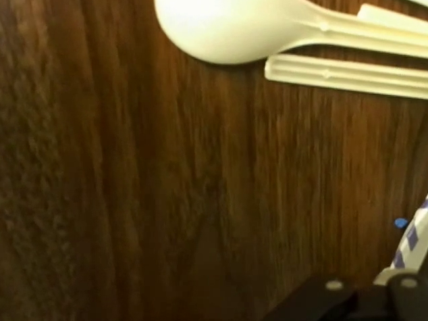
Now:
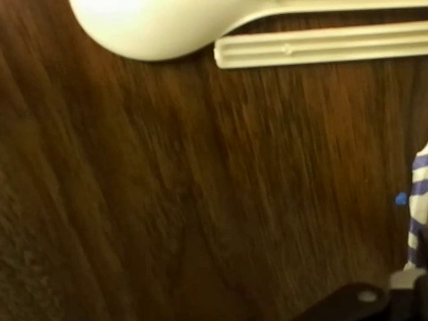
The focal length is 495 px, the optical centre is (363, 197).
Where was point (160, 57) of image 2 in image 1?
[218, 60]
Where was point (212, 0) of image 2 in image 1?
[275, 21]
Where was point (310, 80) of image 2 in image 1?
[339, 104]
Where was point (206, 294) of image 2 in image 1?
[208, 285]
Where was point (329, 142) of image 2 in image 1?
[344, 161]
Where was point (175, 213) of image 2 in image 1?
[198, 202]
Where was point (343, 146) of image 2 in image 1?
[355, 166]
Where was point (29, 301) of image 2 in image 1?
[46, 264]
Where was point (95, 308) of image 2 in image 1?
[105, 281]
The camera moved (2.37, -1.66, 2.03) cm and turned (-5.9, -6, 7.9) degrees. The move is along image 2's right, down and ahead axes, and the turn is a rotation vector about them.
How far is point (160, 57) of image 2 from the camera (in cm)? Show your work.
Same point in image 1: (218, 60)
Lens distortion: small
Without the rotation = (218, 60) rotated by (5.9, 6, -7.9) degrees = (248, 26)
Parallax in x = 248 - 160 = 88 px
Pixels from centre = 248 - 363 = -115 px
Depth = (focal length * move right - pixels from centre * move ahead) / parallax = (495 * 2.37 - (-115) * 2.03) / 88 = (1173.15 - (-233.45)) / 88 = 1406.6 / 88 = 16.0 cm
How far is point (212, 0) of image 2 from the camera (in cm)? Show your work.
Same point in image 1: (275, 21)
Lens distortion: small
Without the rotation = (275, 21) rotated by (5.9, 6, -7.9) degrees = (298, -25)
Parallax in x = 298 - 212 = 86 px
Pixels from centre = 298 - 363 = -65 px
Depth = (focal length * move right - pixels from centre * move ahead) / parallax = (495 * 2.37 - (-65) * 2.03) / 86 = (1173.15 - (-131.95)) / 86 = 1305.1 / 86 = 15.2 cm
